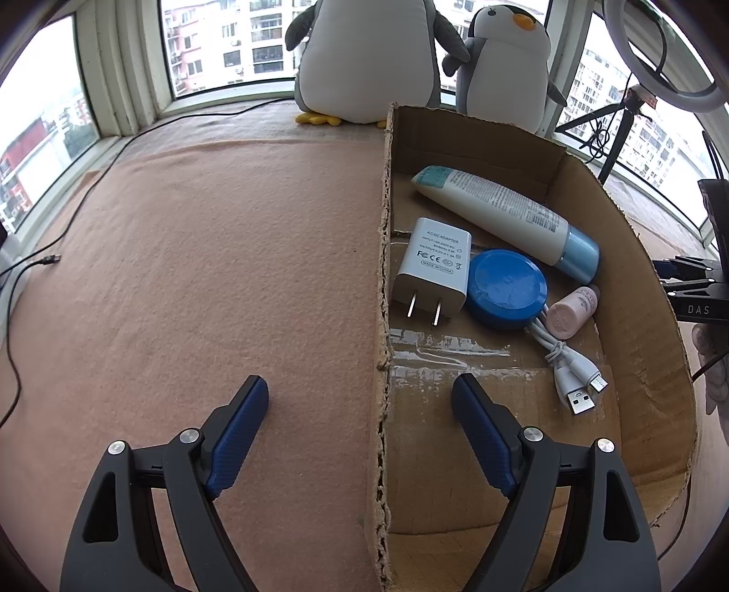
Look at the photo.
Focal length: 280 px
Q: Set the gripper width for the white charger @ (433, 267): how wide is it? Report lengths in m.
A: 0.033 metres
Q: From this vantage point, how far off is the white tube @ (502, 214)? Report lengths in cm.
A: 15.2 centimetres
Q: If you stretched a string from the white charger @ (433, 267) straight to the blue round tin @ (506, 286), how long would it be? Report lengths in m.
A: 0.043 metres
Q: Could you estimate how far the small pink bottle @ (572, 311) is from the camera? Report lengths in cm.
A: 11.3 centimetres
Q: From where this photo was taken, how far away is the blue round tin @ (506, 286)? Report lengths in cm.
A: 13.2 centimetres
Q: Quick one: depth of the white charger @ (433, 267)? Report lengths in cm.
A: 12.8 centimetres
